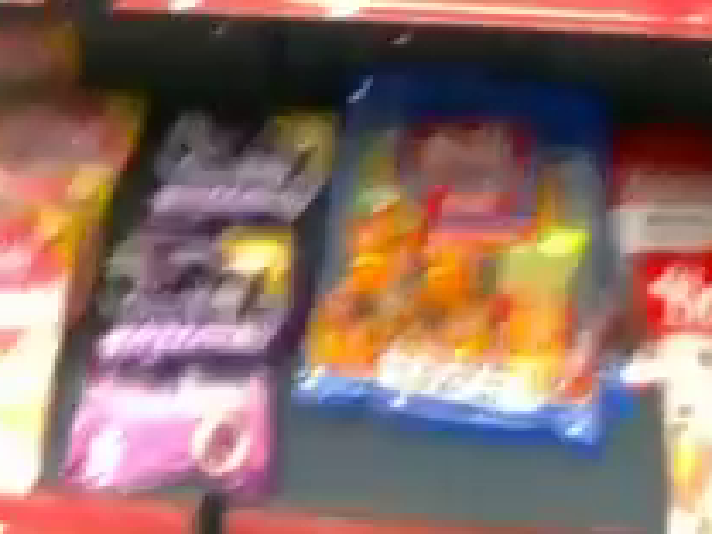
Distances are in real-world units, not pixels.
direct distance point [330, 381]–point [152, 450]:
4.0 inches.
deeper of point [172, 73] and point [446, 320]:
Point [172, 73].
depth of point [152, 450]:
22.9 inches.
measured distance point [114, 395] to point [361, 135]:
8.6 inches.
